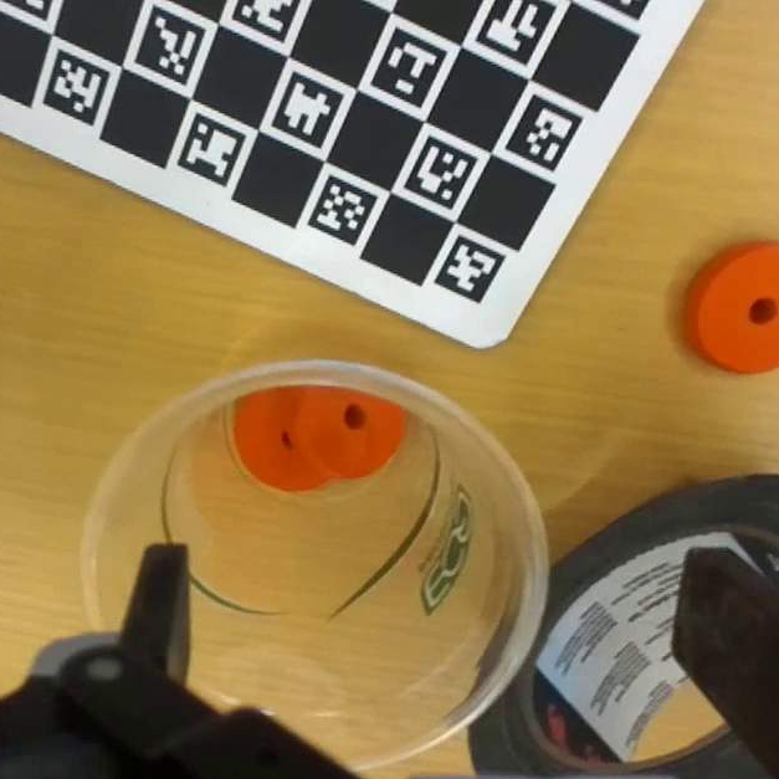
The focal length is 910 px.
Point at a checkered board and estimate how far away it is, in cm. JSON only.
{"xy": [385, 134], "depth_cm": 24.7}
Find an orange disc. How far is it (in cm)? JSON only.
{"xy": [754, 296], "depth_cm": 25.7}
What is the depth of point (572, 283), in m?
0.268
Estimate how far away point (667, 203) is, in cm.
25.8
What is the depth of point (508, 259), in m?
0.258
